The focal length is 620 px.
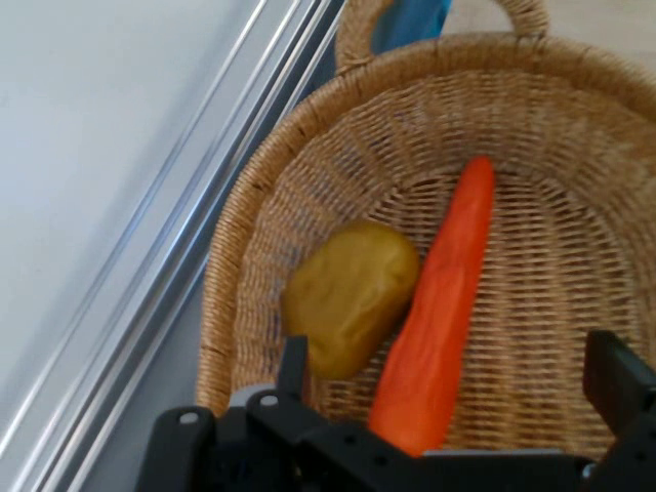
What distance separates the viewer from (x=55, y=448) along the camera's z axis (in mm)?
415

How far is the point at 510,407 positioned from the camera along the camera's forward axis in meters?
0.33

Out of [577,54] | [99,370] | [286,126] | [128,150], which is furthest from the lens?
[128,150]

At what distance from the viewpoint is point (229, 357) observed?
1.106 feet

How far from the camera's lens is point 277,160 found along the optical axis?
13.97 inches

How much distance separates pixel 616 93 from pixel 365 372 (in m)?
0.20

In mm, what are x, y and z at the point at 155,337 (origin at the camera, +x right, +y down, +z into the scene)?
(-132, 71, 475)

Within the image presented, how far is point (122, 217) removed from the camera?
48.5 centimetres

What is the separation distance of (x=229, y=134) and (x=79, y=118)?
115 mm

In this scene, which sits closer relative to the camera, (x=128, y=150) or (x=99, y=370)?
(x=99, y=370)

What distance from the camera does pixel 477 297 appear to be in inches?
13.87

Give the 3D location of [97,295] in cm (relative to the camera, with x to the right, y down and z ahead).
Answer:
(-17.3, 3.8, 46.8)

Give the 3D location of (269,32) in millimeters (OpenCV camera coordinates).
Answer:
(-48, -170, 498)

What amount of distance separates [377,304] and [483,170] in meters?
0.10

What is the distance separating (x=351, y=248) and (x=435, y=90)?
0.343 ft

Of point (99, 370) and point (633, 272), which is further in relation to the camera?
point (99, 370)

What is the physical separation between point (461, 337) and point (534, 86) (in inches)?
5.58

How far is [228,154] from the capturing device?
0.48 metres

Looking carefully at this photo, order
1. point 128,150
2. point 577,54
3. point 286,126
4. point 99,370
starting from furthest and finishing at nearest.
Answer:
point 128,150, point 99,370, point 286,126, point 577,54

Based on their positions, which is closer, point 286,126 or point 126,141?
point 286,126

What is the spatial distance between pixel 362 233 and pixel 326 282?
0.111 feet

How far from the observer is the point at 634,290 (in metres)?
0.33

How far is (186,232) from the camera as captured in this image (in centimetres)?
46.8
